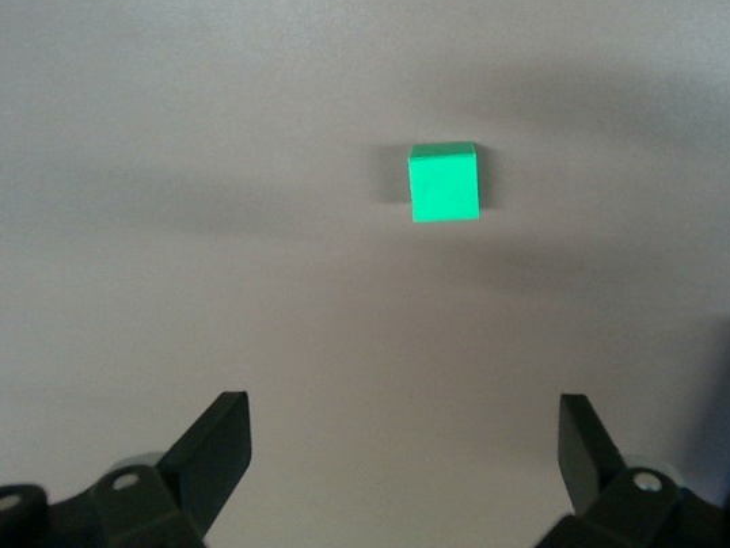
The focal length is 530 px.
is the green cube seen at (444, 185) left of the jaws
no
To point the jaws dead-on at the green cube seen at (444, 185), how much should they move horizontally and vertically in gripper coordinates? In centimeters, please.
right: 1.3 cm and up: 7.5 cm
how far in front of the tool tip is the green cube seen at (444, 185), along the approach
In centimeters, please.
10.7 cm
